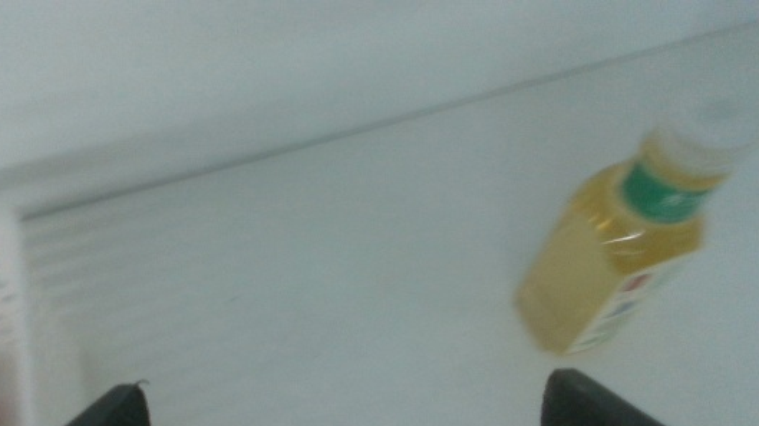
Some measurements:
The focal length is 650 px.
Along the viewing direction, how far away is the tea bottle (inches)? Use a full sentence.
In this image, the depth of the tea bottle is roughly 13.3 inches.
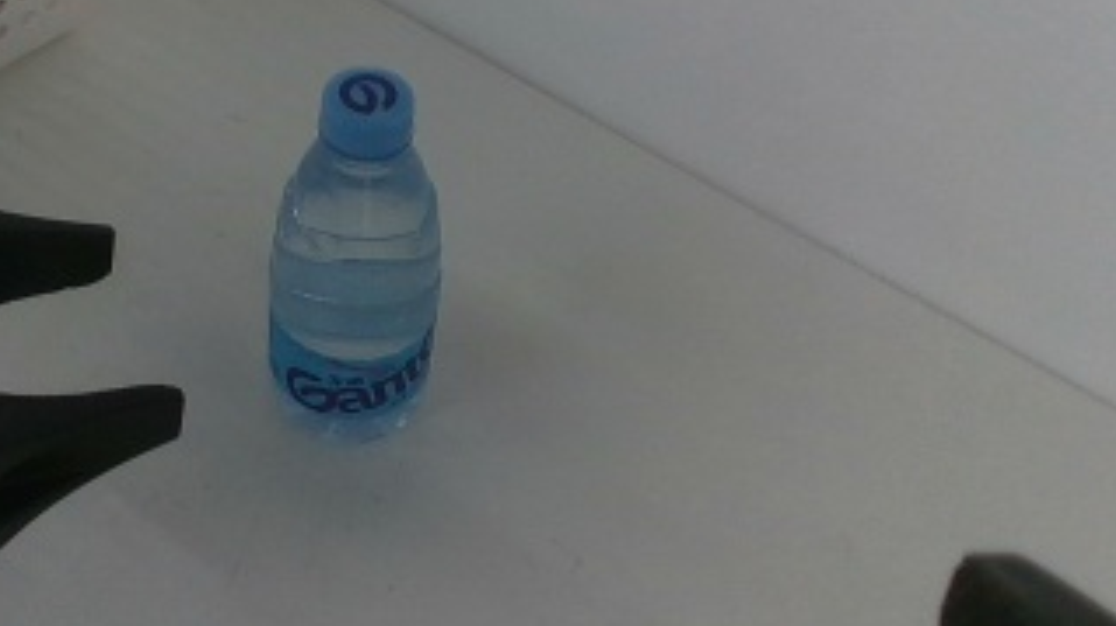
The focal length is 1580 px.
Along the viewing direction, how far away is the bottle (inches)? Use a full sentence.
In this image, the depth of the bottle is roughly 21.6 inches.
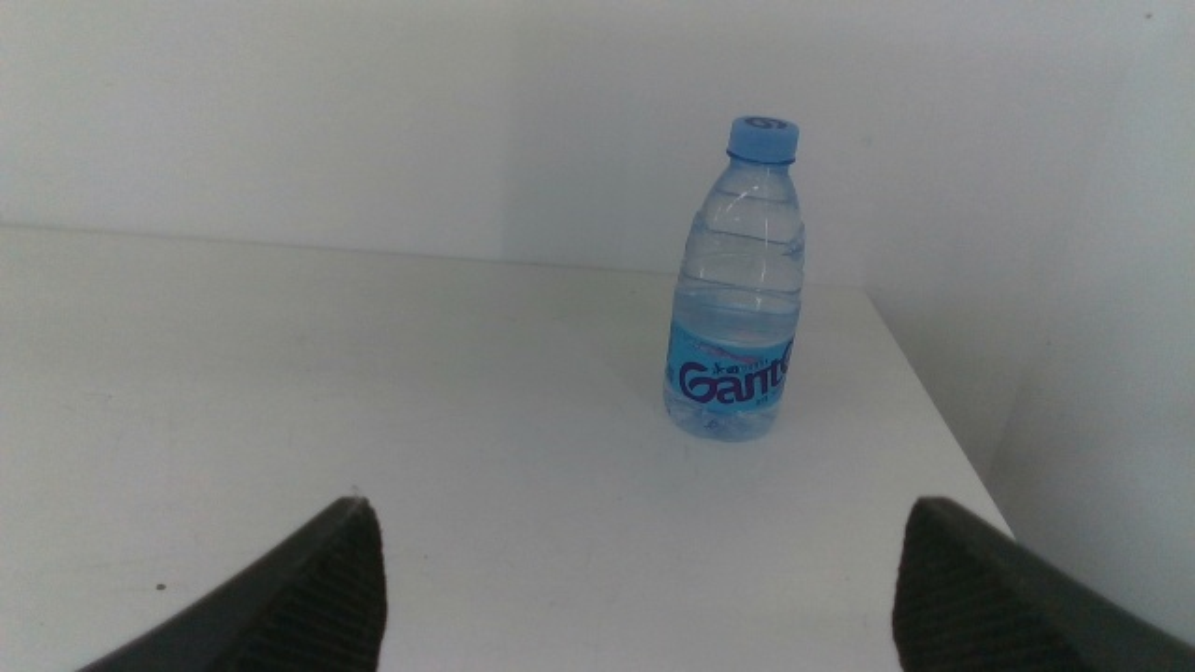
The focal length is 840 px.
Along the viewing direction, how far away is the bottle (inches)? Use a full sentence.
In this image, the depth of the bottle is roughly 16.0 inches.
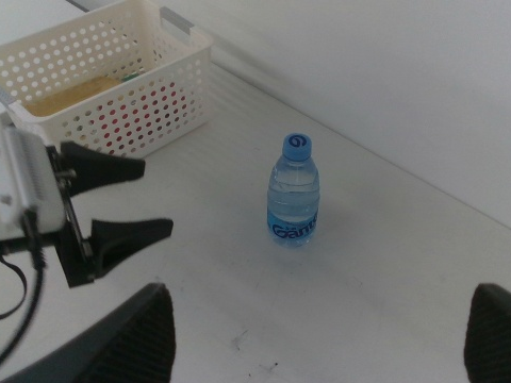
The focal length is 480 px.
Along the viewing direction, how far away is the bottle (inches)? Use a full sentence.
In this image, the depth of the bottle is roughly 22.1 inches.
